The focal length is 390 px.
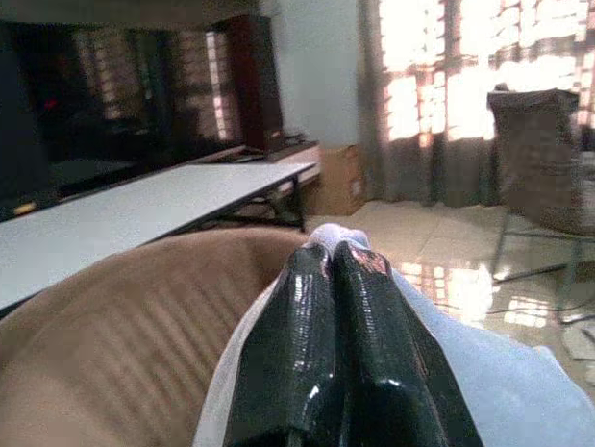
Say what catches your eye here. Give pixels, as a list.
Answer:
- white fabric (506,366)

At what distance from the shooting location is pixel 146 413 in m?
0.60

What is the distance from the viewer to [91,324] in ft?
2.00

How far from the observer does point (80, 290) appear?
0.65 m

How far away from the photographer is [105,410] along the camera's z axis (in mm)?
558

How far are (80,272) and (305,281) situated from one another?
73.9 centimetres

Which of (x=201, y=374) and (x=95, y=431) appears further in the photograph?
(x=201, y=374)

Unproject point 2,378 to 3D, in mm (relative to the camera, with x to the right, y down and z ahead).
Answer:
(-378, 198, 500)

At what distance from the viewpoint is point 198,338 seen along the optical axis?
0.71 meters

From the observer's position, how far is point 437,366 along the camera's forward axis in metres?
0.07

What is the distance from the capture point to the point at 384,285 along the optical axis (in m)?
0.08

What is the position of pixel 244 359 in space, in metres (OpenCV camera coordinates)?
(-0.009, 0.023, 0.065)

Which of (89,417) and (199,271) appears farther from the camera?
(199,271)

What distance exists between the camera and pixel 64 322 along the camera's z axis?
1.940ft

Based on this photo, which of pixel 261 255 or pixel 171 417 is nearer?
pixel 171 417

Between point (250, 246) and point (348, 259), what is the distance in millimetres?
773

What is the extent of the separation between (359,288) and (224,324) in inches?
28.25

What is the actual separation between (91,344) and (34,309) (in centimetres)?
11.0
